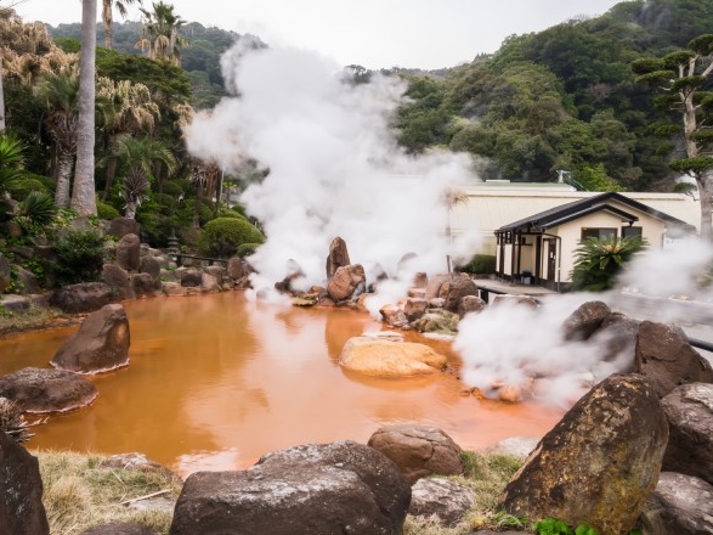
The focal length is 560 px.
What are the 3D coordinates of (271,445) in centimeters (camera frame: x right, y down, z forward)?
(-97, 203, 642)

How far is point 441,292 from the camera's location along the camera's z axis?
15.3 metres

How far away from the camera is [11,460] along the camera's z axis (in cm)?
254

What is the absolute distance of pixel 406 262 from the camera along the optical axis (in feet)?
70.5

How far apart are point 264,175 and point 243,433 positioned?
2189 centimetres

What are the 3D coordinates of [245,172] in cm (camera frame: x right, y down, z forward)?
(-633, -546, 3228)

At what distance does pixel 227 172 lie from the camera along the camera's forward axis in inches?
1350

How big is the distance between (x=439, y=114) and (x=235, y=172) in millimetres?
18418

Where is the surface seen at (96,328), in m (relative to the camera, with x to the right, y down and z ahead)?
(-4.44, 1.05, 9.61)

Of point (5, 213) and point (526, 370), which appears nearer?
point (526, 370)

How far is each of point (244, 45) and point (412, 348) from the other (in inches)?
927

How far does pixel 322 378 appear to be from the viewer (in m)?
9.48

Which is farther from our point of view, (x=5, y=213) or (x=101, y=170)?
(x=101, y=170)

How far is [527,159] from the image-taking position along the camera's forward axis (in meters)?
46.0

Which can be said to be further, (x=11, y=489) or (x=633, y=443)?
(x=633, y=443)

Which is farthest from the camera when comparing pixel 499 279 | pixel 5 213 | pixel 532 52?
pixel 532 52

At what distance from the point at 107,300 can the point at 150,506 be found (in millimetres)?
12731

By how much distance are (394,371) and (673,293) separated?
27.2 feet

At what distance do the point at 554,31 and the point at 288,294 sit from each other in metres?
47.4

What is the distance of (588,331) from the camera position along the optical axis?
868cm

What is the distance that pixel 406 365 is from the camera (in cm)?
969

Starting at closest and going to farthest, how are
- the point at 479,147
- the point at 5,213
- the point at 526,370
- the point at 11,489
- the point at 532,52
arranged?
1. the point at 11,489
2. the point at 526,370
3. the point at 5,213
4. the point at 479,147
5. the point at 532,52

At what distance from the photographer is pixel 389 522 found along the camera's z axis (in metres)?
3.19
